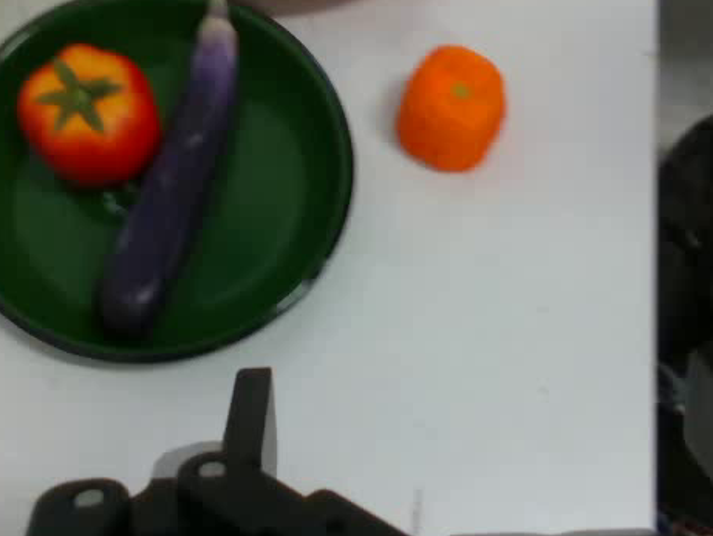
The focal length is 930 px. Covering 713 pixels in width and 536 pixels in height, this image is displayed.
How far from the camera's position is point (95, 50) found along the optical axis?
19.75 inches

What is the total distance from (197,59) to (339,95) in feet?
0.291

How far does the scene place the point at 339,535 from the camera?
0.113 metres

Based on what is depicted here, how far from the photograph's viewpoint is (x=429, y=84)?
50.1cm

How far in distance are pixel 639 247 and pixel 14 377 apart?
352mm

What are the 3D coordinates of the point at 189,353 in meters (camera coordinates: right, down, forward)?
(-0.085, 0.044, 0.472)

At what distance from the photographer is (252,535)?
4.64 inches

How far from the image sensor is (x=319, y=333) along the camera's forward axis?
50.9 cm

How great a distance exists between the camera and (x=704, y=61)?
48.82 inches

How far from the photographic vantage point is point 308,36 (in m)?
0.567

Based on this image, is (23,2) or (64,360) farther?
(23,2)

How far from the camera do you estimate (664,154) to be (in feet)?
3.902

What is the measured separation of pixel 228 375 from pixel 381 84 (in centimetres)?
19.5

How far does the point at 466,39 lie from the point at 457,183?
9.6 cm

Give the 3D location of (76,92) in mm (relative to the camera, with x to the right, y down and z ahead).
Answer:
(-145, -91, 485)

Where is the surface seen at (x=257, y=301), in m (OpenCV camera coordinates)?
(-0.053, 0.018, 0.498)

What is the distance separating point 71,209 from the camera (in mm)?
525

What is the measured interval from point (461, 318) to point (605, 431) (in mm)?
96

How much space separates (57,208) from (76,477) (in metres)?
0.151

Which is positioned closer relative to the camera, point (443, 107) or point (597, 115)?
point (443, 107)
